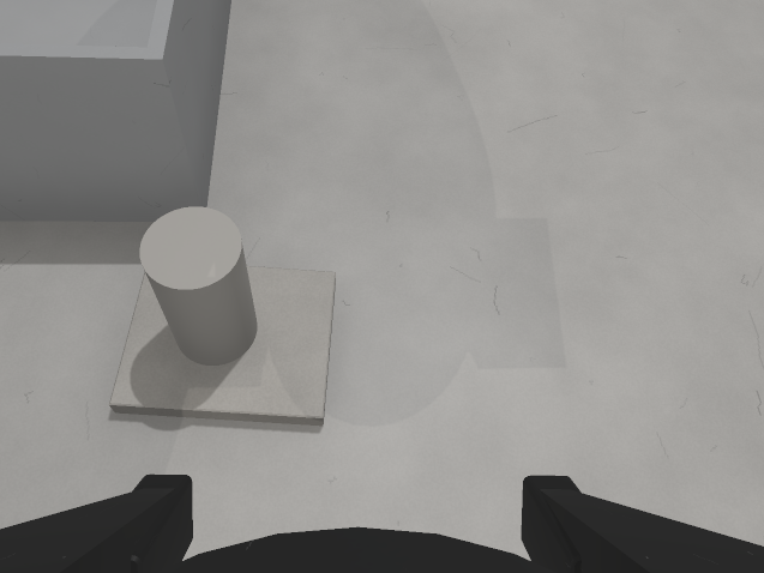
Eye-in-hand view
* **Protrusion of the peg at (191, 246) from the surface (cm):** 5.0
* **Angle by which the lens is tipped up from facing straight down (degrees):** 30
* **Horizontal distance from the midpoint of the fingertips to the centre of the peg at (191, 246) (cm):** 8.5
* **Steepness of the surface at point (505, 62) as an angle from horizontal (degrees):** 0
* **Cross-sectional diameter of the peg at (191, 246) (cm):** 2.7
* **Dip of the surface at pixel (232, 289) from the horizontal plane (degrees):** 90
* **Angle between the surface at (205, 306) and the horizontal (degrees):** 90
